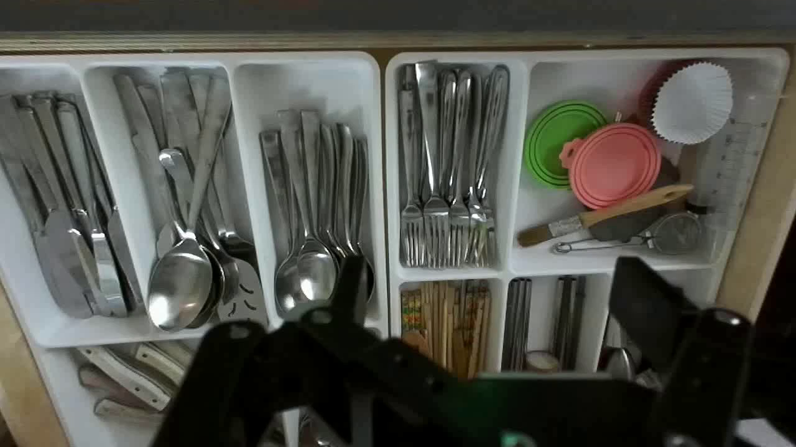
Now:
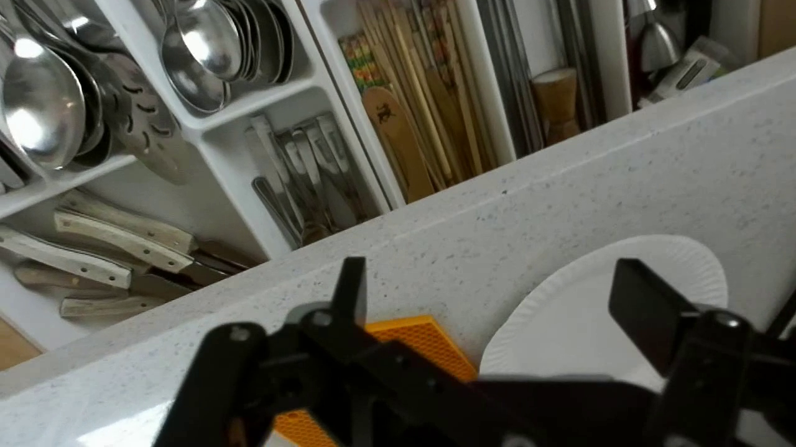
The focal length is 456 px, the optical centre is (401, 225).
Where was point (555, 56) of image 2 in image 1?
[547, 342]
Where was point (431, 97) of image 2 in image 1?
[451, 347]
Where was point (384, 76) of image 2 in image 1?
[423, 324]
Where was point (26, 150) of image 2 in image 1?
[159, 321]
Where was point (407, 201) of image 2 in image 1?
hidden
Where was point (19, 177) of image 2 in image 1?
[126, 308]
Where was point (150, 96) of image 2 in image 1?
[257, 298]
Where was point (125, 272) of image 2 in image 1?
[167, 399]
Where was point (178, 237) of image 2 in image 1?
hidden
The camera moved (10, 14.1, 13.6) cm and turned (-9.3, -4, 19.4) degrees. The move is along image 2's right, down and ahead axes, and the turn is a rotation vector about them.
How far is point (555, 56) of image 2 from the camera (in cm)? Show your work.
In image 1: (547, 342)
Lens distortion: small
Without the rotation = (547, 342) rotated by (9.3, 4, -19.4) degrees = (598, 209)
Parallax in y = 209 - 56 = 153 px
Pixels from centre = 209 - 225 = -16 px
Depth = (focal length * move down - pixels from centre * move ahead) / parallax = (456 * 14.1 - (-16) * 13.6) / 153 = (6429.6 - (-217.6)) / 153 = 6647.2 / 153 = 43.4 cm
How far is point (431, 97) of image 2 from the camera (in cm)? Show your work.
In image 1: (451, 347)
Lens distortion: small
Without the rotation = (451, 347) rotated by (9.3, 4, -19.4) degrees = (506, 244)
Parallax in y = 244 - 97 = 147 px
Pixels from centre = 244 - 225 = 19 px
Depth = (focal length * move down - pixels from centre * move ahead) / parallax = (456 * 14.1 - 19 * 13.6) / 147 = (6429.6 - 258.4) / 147 = 6171.2 / 147 = 42.0 cm
